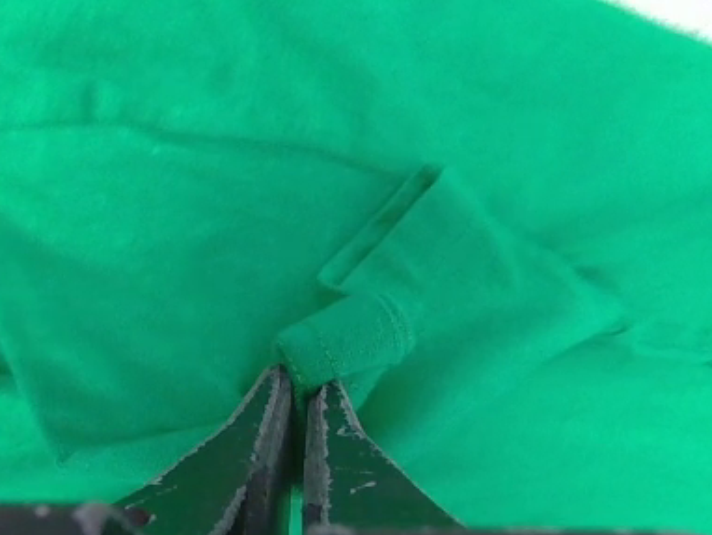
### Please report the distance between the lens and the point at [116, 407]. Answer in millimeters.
222 millimeters.

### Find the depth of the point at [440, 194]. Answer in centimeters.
24.1 centimeters.

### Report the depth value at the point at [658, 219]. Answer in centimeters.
27.5 centimeters.

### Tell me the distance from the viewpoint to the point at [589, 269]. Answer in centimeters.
26.9 centimeters.

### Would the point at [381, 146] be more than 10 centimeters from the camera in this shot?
Yes.

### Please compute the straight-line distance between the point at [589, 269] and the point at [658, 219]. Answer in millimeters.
34 millimeters.

